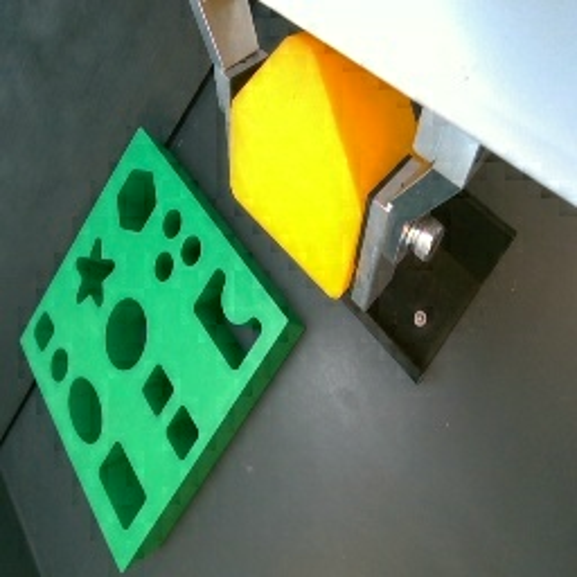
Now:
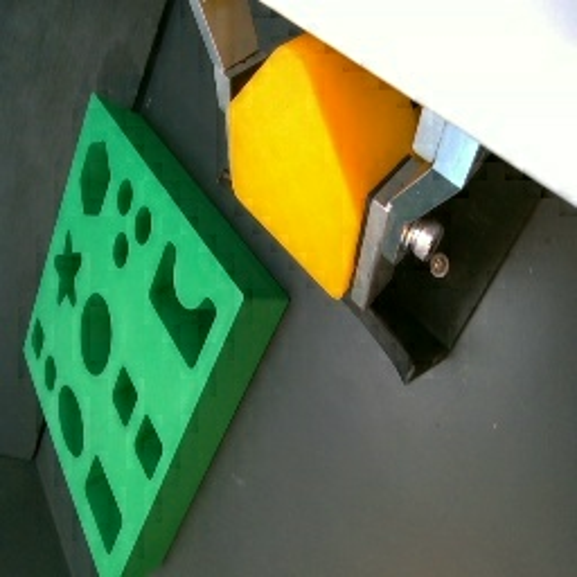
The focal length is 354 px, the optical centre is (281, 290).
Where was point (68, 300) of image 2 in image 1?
[92, 300]
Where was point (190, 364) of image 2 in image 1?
[233, 366]
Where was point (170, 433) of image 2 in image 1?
[207, 421]
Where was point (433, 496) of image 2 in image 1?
[406, 472]
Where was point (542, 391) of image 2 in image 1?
[474, 403]
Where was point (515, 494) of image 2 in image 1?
[456, 468]
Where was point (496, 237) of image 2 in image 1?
[455, 307]
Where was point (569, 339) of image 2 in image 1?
[490, 373]
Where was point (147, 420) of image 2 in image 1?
[183, 409]
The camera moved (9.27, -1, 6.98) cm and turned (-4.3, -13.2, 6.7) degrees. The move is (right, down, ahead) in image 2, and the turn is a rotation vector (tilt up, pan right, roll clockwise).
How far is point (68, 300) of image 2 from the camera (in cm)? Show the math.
Same point in image 1: (92, 300)
Lens distortion: small
With the camera's turn undone = (92, 300) rotated by (4.3, 13.2, -6.7) degrees = (188, 289)
Parallax in x = 188 - 68 = 120 px
Pixels from centre = 188 - 281 = -93 px
Depth = (focal length * move right - pixels from centre * move ahead) / parallax = (354 * 9.27 - (-93) * 6.98) / 120 = (3281.58 - (-649.14)) / 120 = 3930.72 / 120 = 32.8 cm
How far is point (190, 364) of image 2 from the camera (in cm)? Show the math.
Same point in image 1: (233, 366)
Lens distortion: small, but non-square pixels can throw off triangulation
Estimated depth ≈ 23.4 cm
